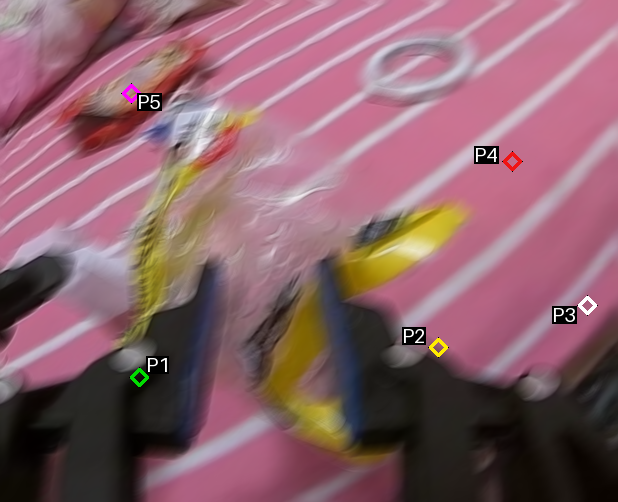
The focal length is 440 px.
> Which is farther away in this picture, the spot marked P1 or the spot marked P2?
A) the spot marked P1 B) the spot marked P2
B
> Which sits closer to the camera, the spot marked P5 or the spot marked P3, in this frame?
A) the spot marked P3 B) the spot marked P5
A
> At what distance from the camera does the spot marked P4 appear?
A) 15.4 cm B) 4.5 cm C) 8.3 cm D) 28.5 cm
D
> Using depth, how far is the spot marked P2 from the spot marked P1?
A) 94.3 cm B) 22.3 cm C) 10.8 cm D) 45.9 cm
B
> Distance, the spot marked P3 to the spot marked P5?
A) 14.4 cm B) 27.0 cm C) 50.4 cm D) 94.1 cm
C
